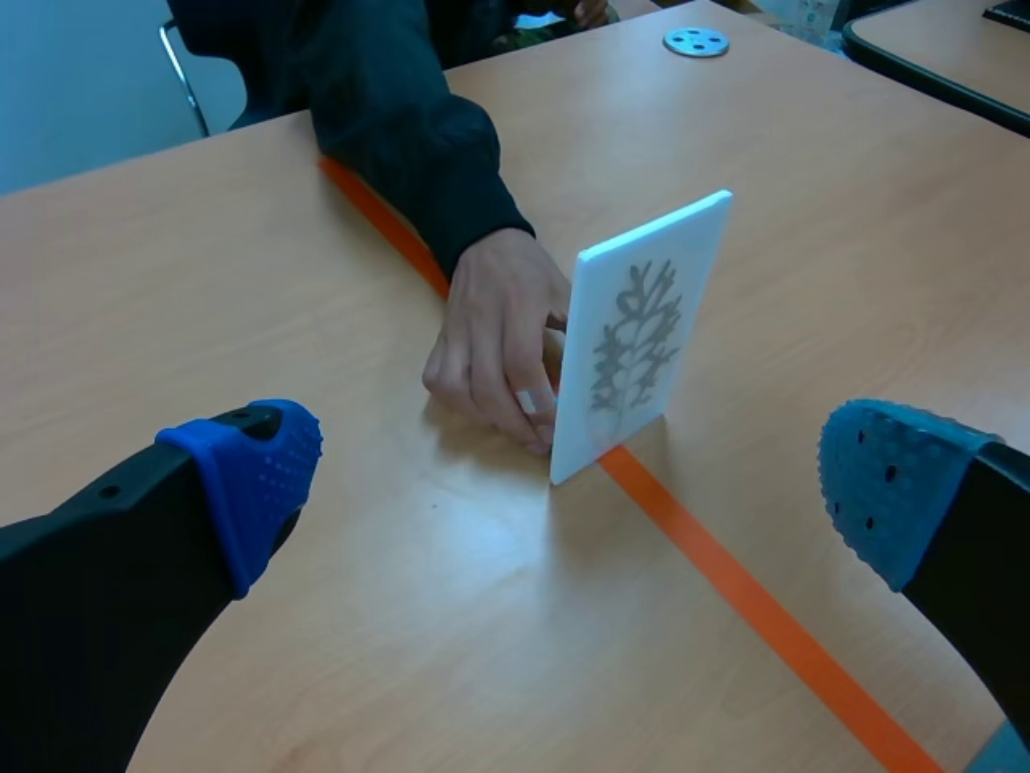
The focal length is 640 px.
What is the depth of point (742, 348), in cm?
41.2
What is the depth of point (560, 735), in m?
0.269
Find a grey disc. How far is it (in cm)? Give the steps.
Pixel: (692, 41)
Edge pixels: (663, 42), (728, 42)
Apparent size = 728 - 663 = 65 px
Actual size ≈ 7.2 cm
Distance from the camera = focal length × actual size / apparent size = 640 × 7.2 / 65 = 70.9 cm
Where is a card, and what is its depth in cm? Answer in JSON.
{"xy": [638, 282], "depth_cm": 26.0}
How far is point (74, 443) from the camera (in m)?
0.355
